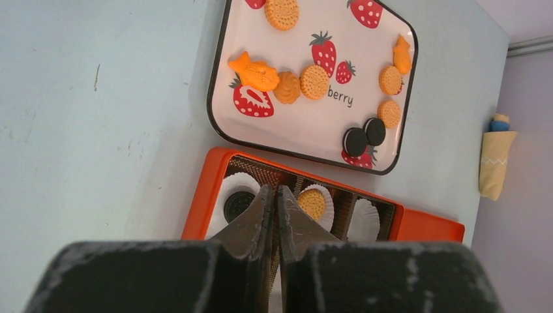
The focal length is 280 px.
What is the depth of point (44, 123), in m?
0.247
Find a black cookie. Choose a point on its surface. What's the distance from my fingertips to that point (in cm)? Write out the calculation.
Where the fingertips would meet: pixel (274, 191), depth ≈ 14.9 cm
Black cookie: pixel (354, 143), depth ≈ 43.6 cm
Forward = object depth − fingertip depth = 43.6 − 14.9 = 28.7 cm
Right of the fingertips ≈ 12.1 cm
Down from the fingertips ≈ -4.0 cm
Straight-line distance = √(forward² + right² + down²) = √(28.7² + 12.1² + (-4.0)²) = 31.4 cm
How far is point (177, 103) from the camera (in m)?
0.305
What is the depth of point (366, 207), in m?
0.461
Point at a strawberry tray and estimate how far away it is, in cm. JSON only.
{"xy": [346, 32], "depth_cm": 42.1}
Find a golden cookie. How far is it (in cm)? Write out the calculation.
Location: (313, 79)
Opposite edges: (314, 64), (314, 99)
Size in pixels = 99 − 64 = 35 px
Physical size ≈ 4.6 cm
Depth = focal length × physical size ÷ size in pixels = 280 × 4.6 ÷ 35 = 36.8 cm
